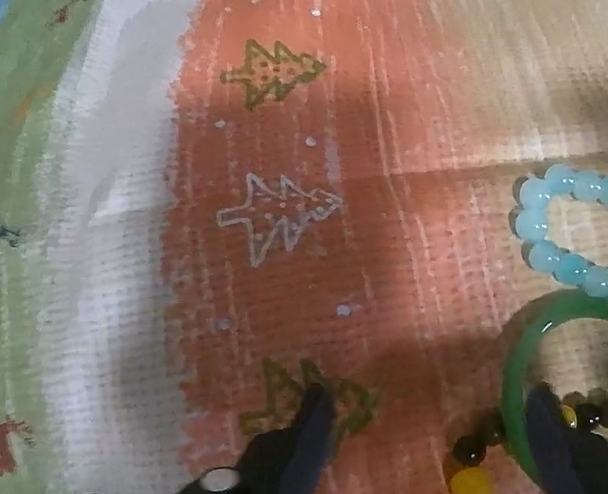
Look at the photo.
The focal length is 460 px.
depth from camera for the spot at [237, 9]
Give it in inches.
8in
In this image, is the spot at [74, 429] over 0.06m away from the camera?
yes
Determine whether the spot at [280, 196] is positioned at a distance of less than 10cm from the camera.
no
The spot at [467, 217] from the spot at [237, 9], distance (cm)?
15cm
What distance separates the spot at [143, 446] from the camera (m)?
0.14m
